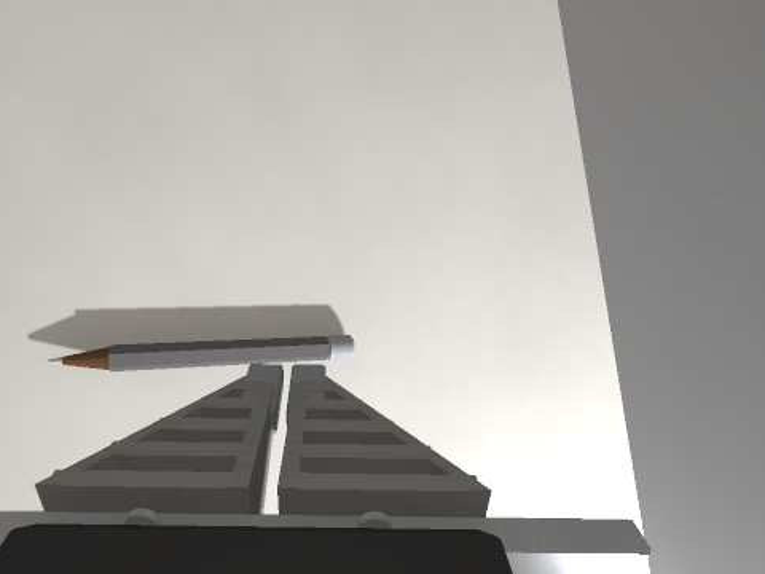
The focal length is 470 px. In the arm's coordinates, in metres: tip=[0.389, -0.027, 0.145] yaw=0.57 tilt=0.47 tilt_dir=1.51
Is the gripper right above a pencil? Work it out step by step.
Pencil: at (212, 353)
Going straight down, the gripper lands at: (247, 323)
Gap right in the image ≈ -0.015 m
Gap up in the image ≈ -0.010 m
Image right, in the arm's axes = (cos(yaw), sin(yaw)) = (cos(0.57), sin(0.57)) = (0.842, 0.540)
Image up, in the arm's axes = (-sin(yaw), cos(yaw)) = (-0.540, 0.842)
Move = gap right × image right + gap up × image up = -0.015 × (0.842, 0.540) + (-0.010) × (-0.540, 0.842) = (-0.007, -0.017) m
Target = tip + move = (0.389, -0.027) + (-0.007, -0.017) = (0.382, -0.044) m
Distance to move = √((-0.007)² + (-0.017)²) = 0.018 m
Lined up (within 0.02 m)? 0.018 < 0.02, so yes
